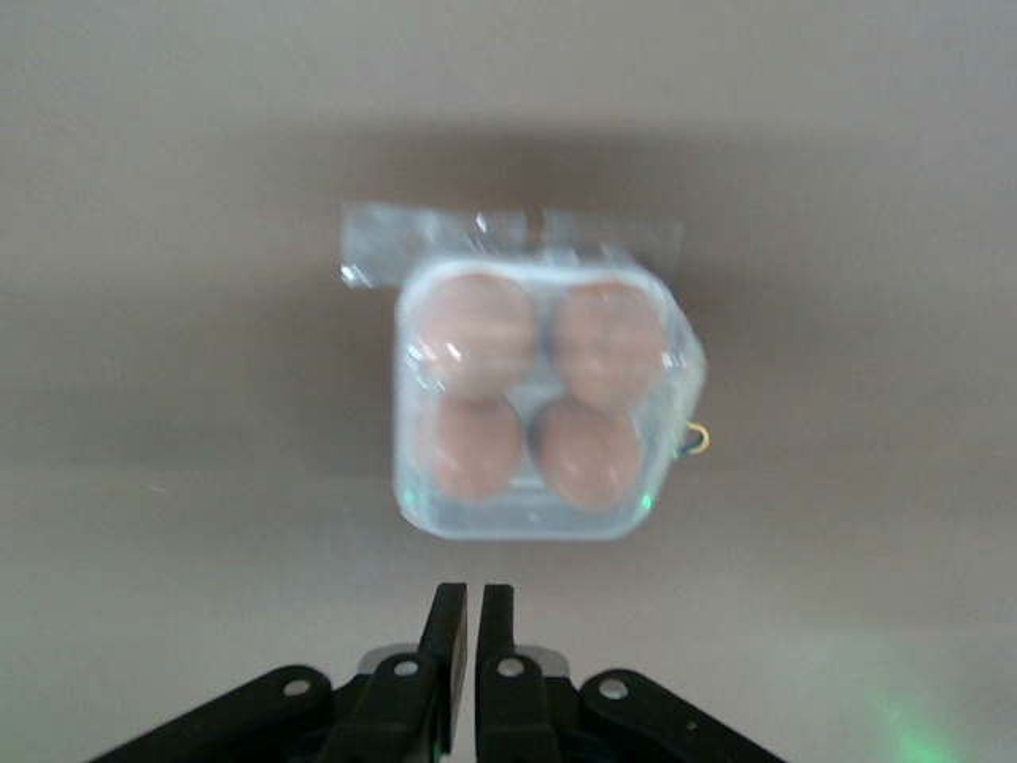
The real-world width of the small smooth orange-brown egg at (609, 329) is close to 4.1 centimeters.
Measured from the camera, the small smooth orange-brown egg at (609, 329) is 22.3 centimeters away.
